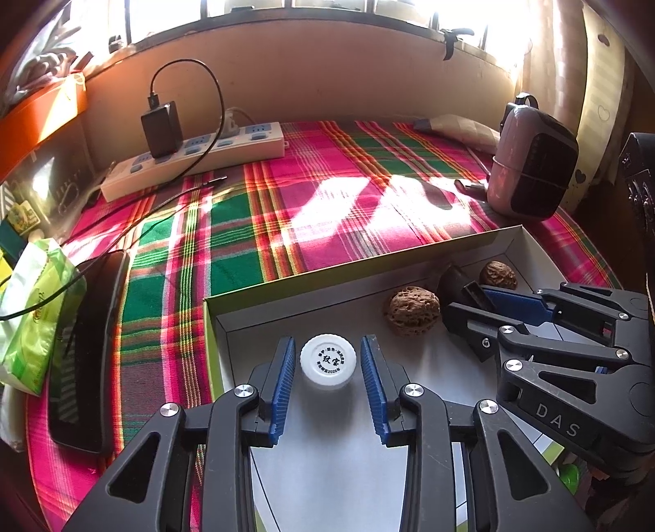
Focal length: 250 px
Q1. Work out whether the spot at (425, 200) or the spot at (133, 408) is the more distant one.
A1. spot at (425, 200)

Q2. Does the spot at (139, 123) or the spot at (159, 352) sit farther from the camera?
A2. spot at (139, 123)

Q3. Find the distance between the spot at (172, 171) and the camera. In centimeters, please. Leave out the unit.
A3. 23.9

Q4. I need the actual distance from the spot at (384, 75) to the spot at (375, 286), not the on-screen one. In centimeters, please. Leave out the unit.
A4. 42.3

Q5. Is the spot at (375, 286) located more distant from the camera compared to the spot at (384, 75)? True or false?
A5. false

